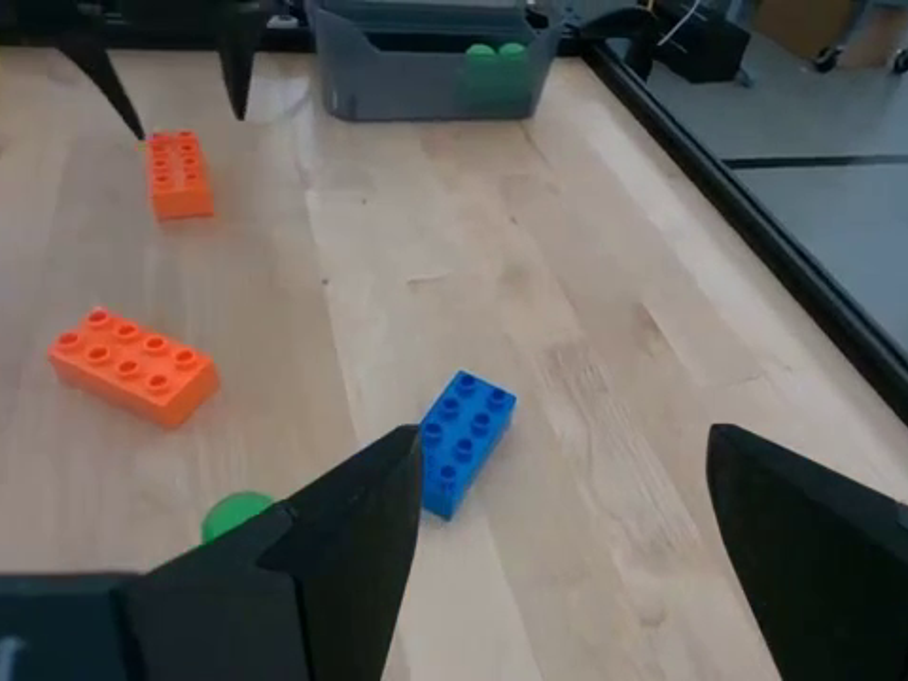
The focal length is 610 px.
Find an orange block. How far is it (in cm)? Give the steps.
Pixel: (112, 356)
Endpoints: (62, 335), (203, 398)
Size in the image = √((203 − 62)² + (398 − 335)²) = 154 px
Actual size ≈ 6.7 cm
Distance = focal length × actual size / size in the image = 610 × 6.7 / 154 = 26.5 cm
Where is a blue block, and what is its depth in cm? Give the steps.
Pixel: (466, 424)
Endpoints: (422, 421), (484, 461)
Size in the image = √((484 − 422)² + (461 − 421)²) = 74 px
Actual size ≈ 3.2 cm
Distance = focal length × actual size / size in the image = 610 × 3.2 / 74 = 26.4 cm
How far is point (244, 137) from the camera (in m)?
0.428
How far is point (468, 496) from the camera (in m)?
0.270
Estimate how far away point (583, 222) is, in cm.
42.3
